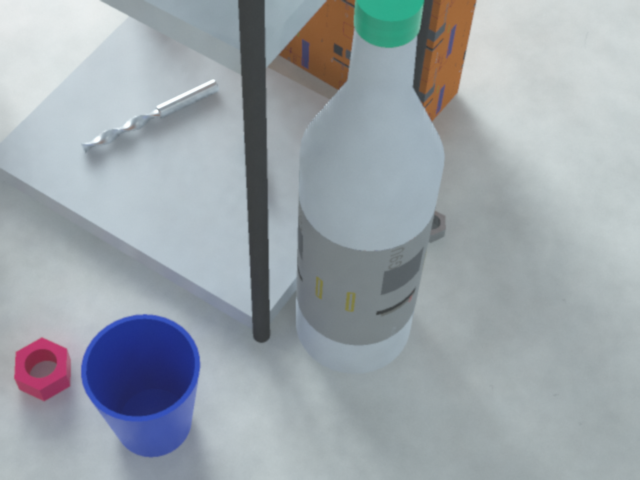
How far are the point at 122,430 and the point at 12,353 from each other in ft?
0.41

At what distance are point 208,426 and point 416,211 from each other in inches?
8.49

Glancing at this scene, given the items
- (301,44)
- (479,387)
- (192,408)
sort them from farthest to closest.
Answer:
(301,44) → (479,387) → (192,408)

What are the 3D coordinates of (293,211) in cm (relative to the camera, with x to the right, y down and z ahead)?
(-1.8, -1.9, 77.9)

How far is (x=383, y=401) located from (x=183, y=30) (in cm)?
29.5

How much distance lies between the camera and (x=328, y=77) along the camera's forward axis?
2.804ft

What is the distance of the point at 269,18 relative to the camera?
0.53 metres

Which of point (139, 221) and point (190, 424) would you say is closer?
point (190, 424)

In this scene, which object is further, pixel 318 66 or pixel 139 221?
pixel 318 66

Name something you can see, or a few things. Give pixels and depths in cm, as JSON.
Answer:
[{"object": "cup", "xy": [143, 381], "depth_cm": 71.1}, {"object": "bottle", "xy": [367, 199], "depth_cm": 57.2}]

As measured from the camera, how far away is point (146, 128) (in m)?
0.81

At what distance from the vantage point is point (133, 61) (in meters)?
0.85

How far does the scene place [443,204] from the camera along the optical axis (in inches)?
31.74

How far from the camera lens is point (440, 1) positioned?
2.357ft

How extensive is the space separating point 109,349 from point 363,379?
166 mm

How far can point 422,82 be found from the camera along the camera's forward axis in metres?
0.79

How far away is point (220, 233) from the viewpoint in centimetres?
76.7

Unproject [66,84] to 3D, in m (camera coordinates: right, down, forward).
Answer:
(-0.185, -0.114, 0.833)
